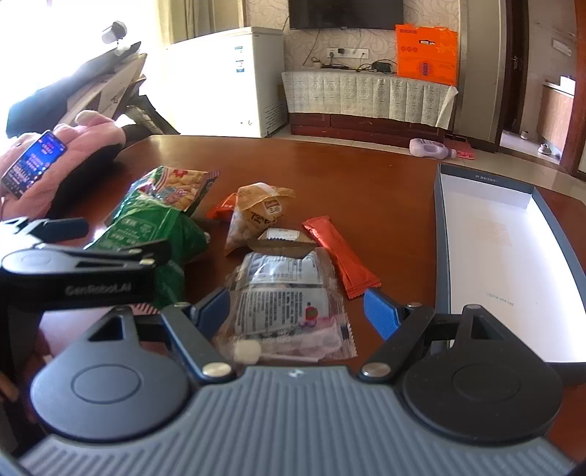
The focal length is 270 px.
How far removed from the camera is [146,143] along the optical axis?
67.5 cm

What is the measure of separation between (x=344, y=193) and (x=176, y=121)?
220.4 cm

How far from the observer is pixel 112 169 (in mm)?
534

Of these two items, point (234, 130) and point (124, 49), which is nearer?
point (124, 49)

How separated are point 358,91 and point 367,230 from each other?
5.483ft

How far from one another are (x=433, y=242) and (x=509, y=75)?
7.292ft

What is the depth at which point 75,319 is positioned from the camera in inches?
8.21

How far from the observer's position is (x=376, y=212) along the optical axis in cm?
33.7

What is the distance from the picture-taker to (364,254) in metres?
0.28

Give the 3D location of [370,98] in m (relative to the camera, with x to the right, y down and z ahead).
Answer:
(0.483, -0.863, 1.661)

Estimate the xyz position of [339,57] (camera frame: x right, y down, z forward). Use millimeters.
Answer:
(331, -1382, 1910)

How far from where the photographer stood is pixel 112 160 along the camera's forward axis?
52.9cm

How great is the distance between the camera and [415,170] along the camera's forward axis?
432 millimetres

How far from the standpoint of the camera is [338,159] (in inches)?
18.71

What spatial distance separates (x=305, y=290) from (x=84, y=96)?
3.680 feet

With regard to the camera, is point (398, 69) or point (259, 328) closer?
point (259, 328)

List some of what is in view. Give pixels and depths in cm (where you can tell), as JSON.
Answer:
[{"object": "nut bag", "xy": [256, 216], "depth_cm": 25.4}, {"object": "long orange bar", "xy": [340, 256], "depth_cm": 25.6}, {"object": "clear printed packet", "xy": [285, 304]}, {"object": "brown packet", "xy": [282, 243], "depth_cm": 23.9}]

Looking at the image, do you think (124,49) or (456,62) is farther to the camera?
(456,62)
